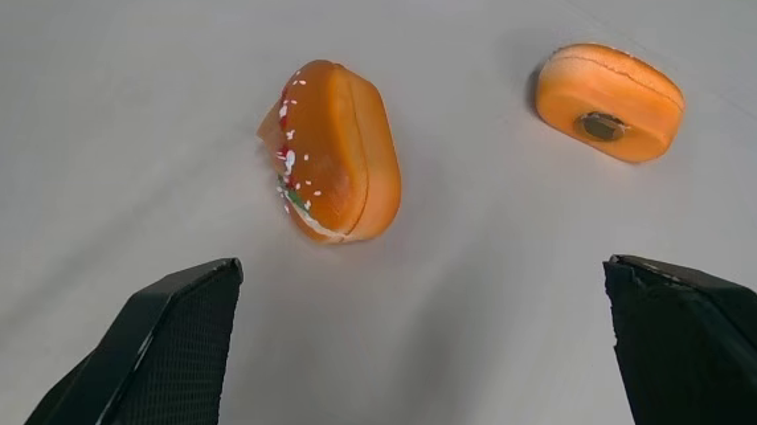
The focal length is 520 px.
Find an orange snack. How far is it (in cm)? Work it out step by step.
Position in the image: (600, 95)
Opposite edges: (543, 68), (675, 131)
Apparent span = sqrt((675 - 543)^2 + (131 - 68)^2) = 146 px
Physical span: about 7.8 cm
Depth = focal length * physical span / apparent span = 520 * 7.8 / 146 = 27.8 cm
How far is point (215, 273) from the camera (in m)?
0.09
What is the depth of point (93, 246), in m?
0.19
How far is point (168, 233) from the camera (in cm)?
20.1
